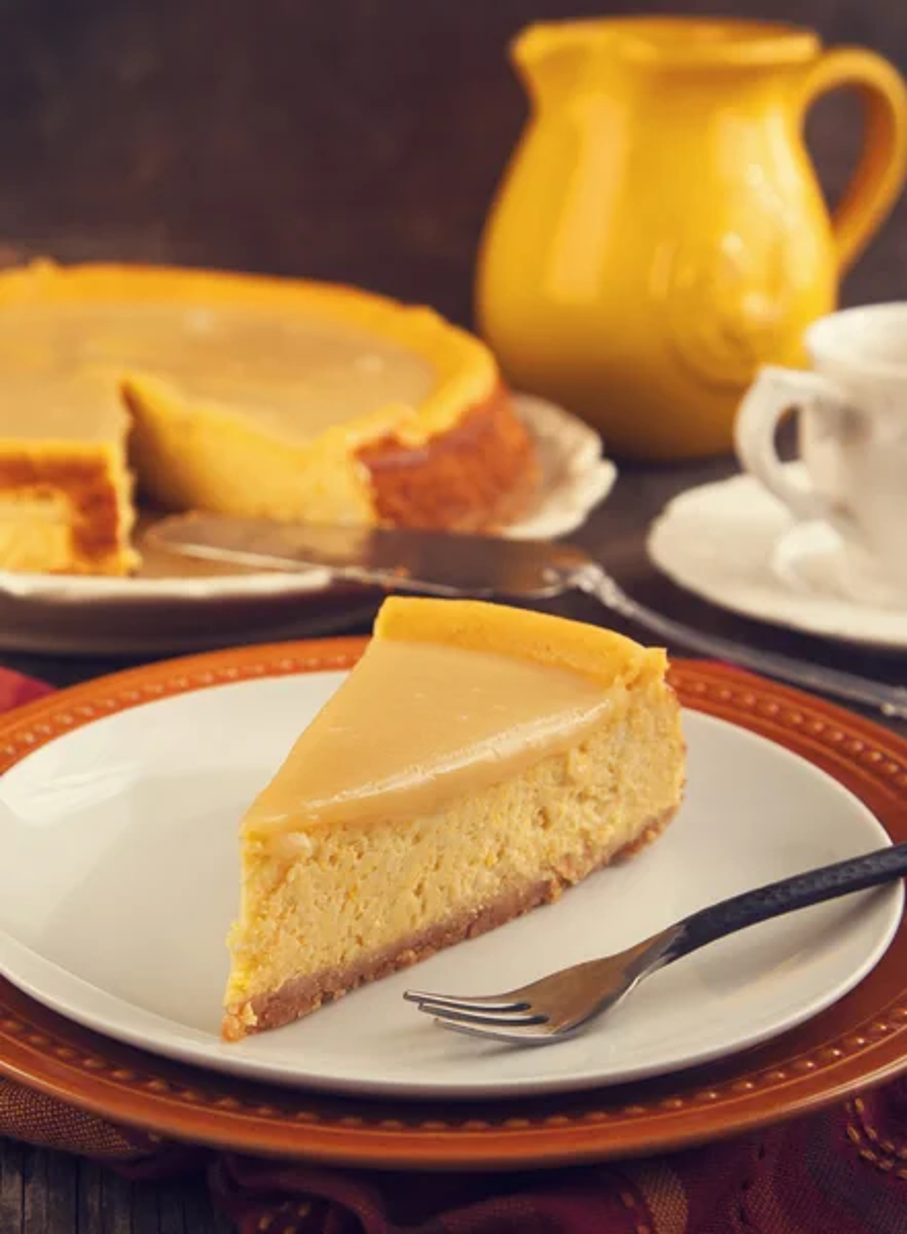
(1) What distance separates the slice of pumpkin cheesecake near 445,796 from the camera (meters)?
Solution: 0.617
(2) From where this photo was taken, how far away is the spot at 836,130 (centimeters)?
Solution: 120.9
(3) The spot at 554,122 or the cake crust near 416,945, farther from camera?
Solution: spot at 554,122
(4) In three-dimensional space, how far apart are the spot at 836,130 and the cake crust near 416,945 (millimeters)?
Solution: 679
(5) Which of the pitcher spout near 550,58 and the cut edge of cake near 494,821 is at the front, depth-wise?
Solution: cut edge of cake
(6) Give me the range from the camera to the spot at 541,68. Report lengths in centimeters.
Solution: 104.3
